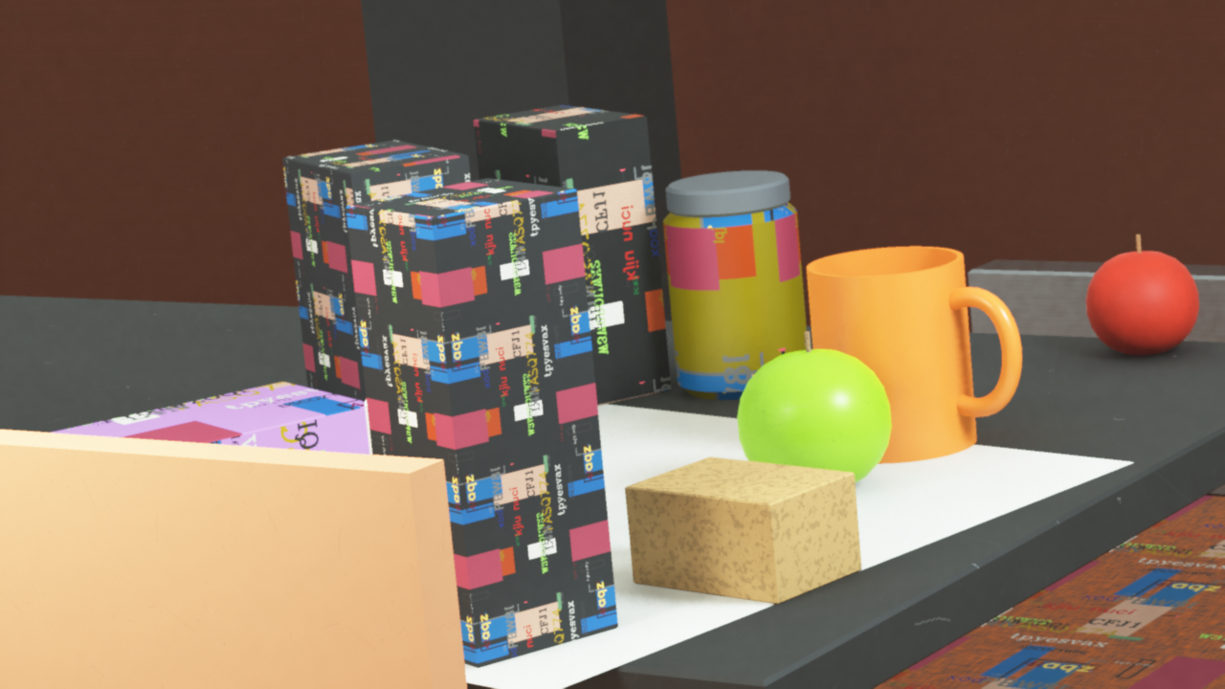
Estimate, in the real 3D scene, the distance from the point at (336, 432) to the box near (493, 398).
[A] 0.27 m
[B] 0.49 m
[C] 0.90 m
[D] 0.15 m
A
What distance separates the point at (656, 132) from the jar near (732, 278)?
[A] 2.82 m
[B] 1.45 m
B
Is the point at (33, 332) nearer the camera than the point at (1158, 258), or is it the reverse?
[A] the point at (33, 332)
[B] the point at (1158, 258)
B
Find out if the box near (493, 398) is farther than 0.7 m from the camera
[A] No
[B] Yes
B
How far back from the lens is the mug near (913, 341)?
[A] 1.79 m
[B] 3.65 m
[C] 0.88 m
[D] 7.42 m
A
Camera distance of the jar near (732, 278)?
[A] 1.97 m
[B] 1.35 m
A
